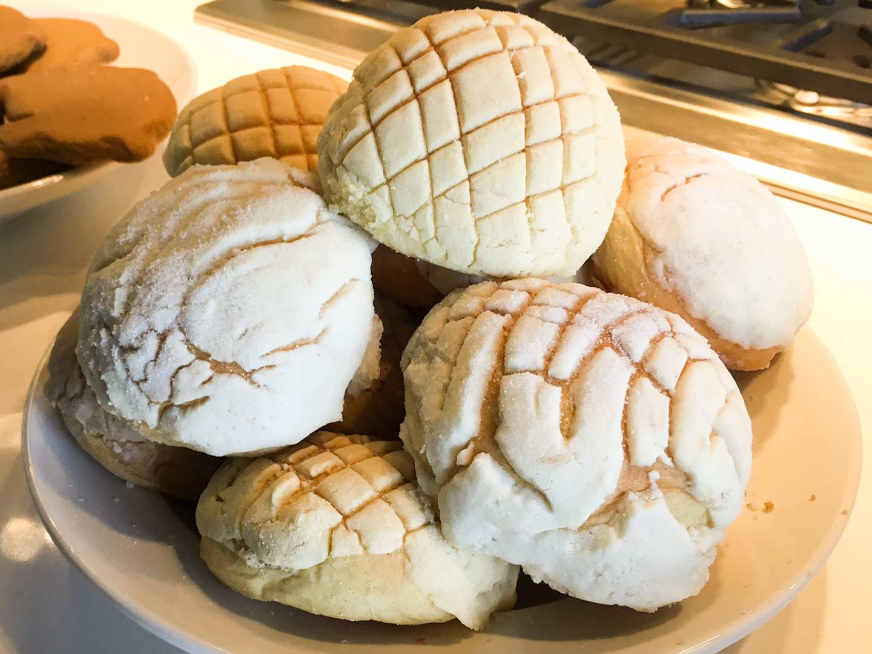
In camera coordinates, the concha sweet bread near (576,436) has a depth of 32.7 centimeters.
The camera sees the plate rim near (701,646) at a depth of 32.1 centimeters.
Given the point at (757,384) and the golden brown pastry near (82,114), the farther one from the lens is the golden brown pastry near (82,114).
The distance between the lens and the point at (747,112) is 66.0 centimeters.
